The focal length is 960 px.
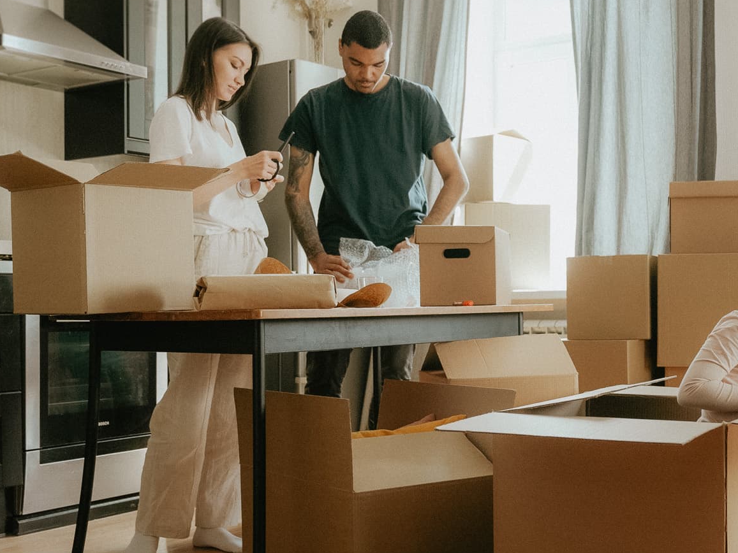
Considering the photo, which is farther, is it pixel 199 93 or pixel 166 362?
pixel 166 362

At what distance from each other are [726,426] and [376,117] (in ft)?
5.35

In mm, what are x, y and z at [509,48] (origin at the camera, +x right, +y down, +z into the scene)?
(632, -1022, 4263)

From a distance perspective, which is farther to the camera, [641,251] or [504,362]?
[641,251]

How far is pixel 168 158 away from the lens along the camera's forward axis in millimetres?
2329

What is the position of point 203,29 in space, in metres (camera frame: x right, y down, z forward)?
(-0.41, -0.62, 2.44)

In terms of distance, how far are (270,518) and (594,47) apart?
236 centimetres

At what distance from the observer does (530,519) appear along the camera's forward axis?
1.68m

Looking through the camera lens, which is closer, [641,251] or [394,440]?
[394,440]

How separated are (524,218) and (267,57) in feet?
5.04

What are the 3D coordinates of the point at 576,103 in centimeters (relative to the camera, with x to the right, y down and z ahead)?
(89, -75, 408)

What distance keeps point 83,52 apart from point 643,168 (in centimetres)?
201

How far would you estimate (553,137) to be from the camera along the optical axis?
4.14m

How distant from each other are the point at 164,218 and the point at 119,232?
11cm

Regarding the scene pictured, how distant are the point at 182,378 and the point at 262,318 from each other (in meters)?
0.71

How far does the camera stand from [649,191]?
346 cm

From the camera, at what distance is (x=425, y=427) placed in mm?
2018

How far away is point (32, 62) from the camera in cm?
340

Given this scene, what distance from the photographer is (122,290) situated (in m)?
1.90

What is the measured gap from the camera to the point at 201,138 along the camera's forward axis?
243cm

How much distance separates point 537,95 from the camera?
4190 mm

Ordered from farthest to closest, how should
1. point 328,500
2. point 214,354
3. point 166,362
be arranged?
point 166,362
point 214,354
point 328,500

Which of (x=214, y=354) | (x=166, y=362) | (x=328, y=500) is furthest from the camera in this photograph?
(x=166, y=362)
